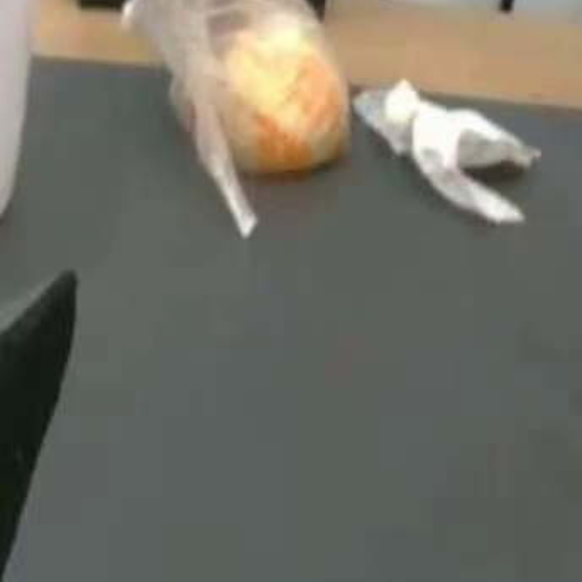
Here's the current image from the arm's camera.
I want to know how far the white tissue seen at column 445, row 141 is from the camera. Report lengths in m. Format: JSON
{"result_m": 0.42}
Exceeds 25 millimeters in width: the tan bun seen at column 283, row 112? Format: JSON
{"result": true}
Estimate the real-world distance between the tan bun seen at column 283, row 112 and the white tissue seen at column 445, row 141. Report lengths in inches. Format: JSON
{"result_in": 3}
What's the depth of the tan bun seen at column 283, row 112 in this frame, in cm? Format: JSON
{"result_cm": 39}
